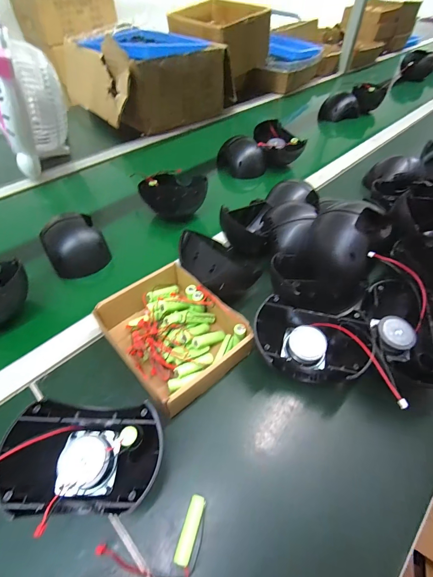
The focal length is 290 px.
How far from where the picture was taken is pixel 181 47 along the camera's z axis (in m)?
0.761

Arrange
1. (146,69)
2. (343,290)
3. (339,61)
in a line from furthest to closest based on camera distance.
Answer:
(339,61) → (146,69) → (343,290)

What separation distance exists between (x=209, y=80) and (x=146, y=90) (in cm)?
20.8

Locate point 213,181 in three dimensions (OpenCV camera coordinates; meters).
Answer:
(-0.009, -0.275, 0.752)

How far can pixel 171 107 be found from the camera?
0.812 metres

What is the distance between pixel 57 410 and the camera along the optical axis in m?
0.277

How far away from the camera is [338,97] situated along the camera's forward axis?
93.1 centimetres

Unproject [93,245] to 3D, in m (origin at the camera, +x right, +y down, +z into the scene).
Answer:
(-0.205, -0.072, 0.486)

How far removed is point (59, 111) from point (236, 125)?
523 millimetres

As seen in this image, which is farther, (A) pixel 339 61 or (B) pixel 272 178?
(A) pixel 339 61

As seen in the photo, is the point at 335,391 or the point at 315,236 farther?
the point at 315,236

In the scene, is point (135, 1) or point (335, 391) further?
point (135, 1)

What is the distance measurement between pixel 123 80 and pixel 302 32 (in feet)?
3.275

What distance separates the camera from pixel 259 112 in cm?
100.5

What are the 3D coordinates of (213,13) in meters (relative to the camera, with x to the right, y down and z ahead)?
(-0.010, -0.968, 1.025)

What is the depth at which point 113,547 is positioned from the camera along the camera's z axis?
264mm

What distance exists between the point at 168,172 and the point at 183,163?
309 millimetres

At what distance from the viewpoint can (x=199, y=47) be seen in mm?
780

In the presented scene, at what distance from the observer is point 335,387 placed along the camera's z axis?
1.179 ft

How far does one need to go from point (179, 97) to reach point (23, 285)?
2.235ft

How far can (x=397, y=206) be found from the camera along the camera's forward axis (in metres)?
0.478

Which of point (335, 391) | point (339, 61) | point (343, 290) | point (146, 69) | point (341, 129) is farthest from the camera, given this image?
point (339, 61)

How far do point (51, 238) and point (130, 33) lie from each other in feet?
2.879
